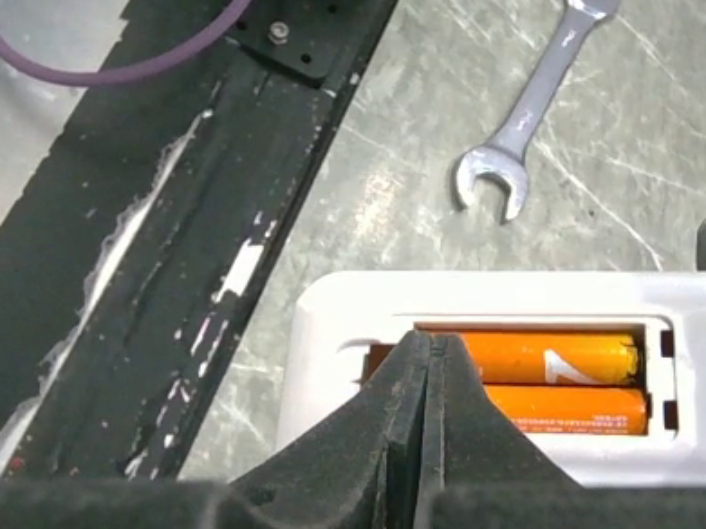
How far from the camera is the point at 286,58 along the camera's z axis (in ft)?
1.510

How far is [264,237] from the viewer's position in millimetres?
436

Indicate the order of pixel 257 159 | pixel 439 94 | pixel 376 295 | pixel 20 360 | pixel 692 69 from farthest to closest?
1. pixel 692 69
2. pixel 439 94
3. pixel 257 159
4. pixel 20 360
5. pixel 376 295

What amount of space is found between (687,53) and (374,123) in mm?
259

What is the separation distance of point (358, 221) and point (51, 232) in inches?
6.19

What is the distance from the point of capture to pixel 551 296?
14.8 cm

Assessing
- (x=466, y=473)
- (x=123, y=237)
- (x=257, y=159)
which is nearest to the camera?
(x=466, y=473)

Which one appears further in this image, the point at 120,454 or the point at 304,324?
the point at 120,454

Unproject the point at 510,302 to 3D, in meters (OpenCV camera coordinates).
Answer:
(0.031, 0.007, 0.149)

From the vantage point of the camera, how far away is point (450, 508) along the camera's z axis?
0.033 metres

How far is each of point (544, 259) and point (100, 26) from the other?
0.935 feet

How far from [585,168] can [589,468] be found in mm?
395

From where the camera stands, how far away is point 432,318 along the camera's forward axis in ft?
0.505

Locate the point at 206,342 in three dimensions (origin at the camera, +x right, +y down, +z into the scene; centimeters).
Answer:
(-7.2, 3.9, 41.2)

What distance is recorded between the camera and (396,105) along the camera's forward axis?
0.480 meters

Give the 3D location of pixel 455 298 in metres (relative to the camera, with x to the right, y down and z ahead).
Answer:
(0.021, 0.007, 0.153)

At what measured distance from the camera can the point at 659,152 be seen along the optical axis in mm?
521

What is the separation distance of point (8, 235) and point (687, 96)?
0.444m

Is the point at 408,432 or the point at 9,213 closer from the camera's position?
the point at 408,432

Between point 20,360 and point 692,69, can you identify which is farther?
point 692,69

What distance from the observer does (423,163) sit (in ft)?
1.553

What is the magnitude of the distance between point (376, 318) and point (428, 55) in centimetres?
37.2

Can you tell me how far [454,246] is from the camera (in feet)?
1.516
